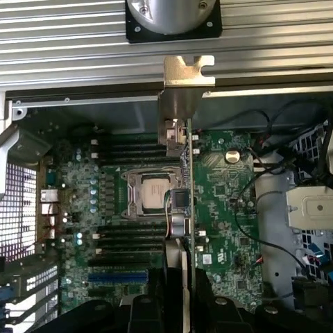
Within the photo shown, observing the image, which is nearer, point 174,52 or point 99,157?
point 99,157

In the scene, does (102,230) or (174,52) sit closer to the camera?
(102,230)

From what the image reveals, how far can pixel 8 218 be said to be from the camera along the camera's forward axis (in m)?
0.277

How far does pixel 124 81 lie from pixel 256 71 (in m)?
0.217

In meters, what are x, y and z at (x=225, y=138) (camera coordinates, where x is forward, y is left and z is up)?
(0.413, -0.087, 0.042)

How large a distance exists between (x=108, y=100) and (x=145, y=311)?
21.3 cm

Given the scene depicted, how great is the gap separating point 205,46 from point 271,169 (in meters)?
0.231

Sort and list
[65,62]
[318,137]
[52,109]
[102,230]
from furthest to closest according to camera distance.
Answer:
[65,62] > [102,230] > [318,137] > [52,109]

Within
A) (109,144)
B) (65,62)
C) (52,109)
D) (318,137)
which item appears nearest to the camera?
(52,109)

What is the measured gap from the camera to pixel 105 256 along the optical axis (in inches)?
15.13

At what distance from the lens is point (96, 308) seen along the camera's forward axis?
0.304 ft

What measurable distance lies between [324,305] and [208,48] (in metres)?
0.395

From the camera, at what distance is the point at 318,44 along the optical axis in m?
0.457

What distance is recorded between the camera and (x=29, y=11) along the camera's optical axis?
1.551 ft

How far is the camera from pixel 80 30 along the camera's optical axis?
1.530 ft

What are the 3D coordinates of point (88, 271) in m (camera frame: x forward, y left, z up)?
(0.383, 0.112, -0.151)

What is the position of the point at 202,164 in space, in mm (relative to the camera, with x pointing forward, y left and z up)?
(406, -52, 2)

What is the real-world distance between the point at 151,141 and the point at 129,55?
163 mm

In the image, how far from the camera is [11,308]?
274mm

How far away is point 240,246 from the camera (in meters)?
0.388

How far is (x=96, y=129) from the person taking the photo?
0.385 meters

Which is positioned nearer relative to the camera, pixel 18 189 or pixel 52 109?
pixel 52 109
